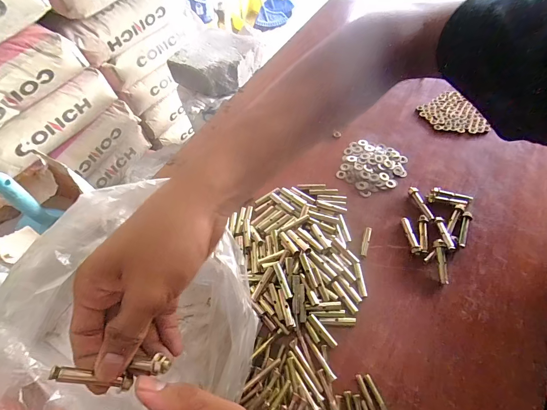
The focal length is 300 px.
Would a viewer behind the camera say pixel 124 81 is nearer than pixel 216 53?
No

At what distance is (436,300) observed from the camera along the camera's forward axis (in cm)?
31.3

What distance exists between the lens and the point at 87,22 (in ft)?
2.70

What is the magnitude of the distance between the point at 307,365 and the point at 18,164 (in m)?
0.86

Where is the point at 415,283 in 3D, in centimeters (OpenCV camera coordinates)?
(15.4, 8.5, 32.4)

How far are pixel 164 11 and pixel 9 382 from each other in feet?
3.49

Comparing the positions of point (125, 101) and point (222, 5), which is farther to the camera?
point (222, 5)

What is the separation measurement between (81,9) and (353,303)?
95.5 cm

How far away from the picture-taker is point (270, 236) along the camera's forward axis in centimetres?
34.7

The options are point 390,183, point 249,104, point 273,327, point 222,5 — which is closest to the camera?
point 273,327

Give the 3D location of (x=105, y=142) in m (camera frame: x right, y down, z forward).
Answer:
(-0.531, -0.199, 0.944)

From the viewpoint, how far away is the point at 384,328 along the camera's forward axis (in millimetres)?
299

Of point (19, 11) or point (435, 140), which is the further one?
point (19, 11)

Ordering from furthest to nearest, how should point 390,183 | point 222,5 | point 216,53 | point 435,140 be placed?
point 222,5, point 216,53, point 435,140, point 390,183

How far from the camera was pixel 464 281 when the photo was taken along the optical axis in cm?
32.2

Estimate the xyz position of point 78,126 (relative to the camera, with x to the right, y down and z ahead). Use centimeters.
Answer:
(-55.3, -22.4, 84.4)

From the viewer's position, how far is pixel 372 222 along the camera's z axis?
36.7 cm

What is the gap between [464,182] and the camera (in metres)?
0.40

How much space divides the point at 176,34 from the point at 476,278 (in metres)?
1.13

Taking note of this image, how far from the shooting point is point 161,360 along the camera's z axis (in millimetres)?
193

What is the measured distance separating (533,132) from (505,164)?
0.13 m

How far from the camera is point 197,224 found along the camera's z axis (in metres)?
0.19

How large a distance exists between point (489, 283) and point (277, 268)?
0.744ft
